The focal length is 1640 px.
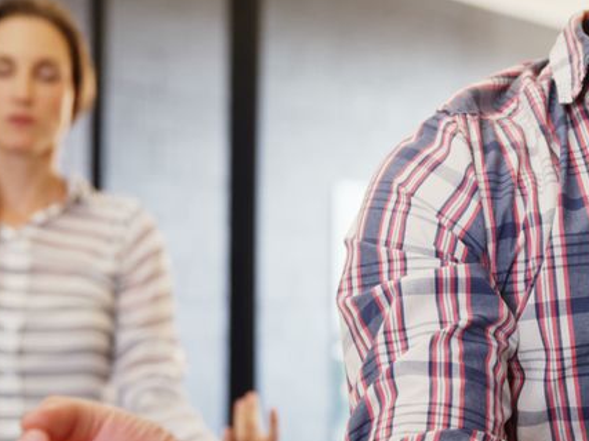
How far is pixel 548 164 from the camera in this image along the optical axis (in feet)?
4.43

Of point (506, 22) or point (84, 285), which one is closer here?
point (84, 285)

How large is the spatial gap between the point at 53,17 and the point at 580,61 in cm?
164

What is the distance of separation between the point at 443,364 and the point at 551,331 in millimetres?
126

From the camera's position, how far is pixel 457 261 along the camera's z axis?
4.21 feet

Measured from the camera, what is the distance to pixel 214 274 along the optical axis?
5203mm

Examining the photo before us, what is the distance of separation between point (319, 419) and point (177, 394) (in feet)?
9.22

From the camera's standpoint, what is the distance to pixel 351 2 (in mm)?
5215

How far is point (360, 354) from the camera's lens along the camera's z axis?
1.31 m

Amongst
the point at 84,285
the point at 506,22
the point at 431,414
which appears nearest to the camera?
the point at 431,414

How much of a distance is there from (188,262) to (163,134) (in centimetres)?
43

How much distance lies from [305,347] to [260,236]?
38cm

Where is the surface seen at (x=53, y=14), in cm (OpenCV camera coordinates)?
(-43, -36, 288)

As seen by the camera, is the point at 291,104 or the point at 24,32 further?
the point at 291,104

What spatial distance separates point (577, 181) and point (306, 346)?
12.6 ft

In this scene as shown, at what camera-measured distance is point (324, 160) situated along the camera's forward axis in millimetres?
5263

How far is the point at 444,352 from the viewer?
1225mm

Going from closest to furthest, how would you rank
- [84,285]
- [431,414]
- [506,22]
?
[431,414] → [84,285] → [506,22]

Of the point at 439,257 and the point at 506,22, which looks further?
the point at 506,22

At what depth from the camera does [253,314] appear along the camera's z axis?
511 cm

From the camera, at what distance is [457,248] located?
1.29 meters

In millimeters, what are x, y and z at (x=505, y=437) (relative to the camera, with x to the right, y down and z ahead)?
(170, 175, 1315)

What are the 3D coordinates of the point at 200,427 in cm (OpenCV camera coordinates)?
(-14, 31, 248)
